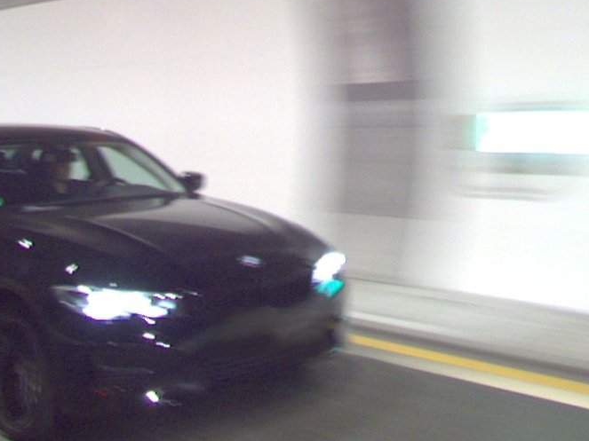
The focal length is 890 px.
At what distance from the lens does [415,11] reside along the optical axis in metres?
7.62

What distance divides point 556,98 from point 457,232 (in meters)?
1.40

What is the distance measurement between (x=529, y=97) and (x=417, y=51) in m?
1.21

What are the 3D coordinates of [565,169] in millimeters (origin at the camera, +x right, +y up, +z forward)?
(2120, 379, 6737)

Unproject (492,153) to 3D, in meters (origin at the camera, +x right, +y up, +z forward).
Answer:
(1.66, 0.54, 7.26)

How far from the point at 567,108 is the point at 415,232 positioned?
5.82 ft

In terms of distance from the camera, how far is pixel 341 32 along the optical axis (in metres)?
8.27

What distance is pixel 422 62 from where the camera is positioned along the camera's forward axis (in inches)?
303

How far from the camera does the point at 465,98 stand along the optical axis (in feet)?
24.3

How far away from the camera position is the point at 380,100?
8.12 metres

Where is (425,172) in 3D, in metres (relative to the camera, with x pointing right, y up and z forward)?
(1.17, 0.41, 7.74)

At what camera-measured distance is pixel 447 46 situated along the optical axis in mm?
7444

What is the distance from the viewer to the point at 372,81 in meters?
8.16

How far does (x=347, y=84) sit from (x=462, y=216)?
179 cm

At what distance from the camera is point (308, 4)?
8508 millimetres

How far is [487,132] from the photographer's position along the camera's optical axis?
23.8ft

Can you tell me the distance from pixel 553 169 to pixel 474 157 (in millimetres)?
748
